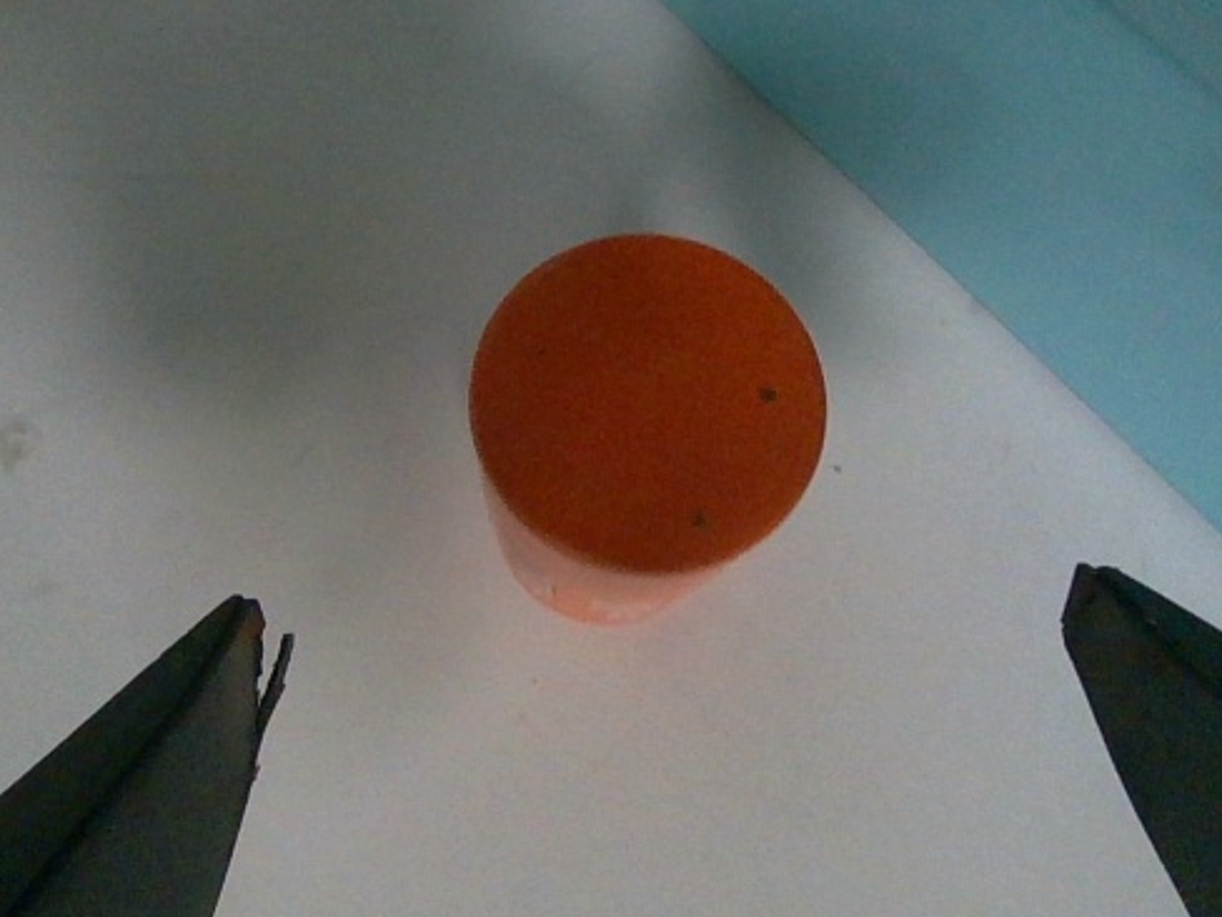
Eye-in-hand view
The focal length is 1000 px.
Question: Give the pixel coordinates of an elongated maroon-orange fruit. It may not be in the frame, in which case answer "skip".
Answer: skip

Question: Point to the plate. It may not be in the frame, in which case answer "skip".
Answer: skip

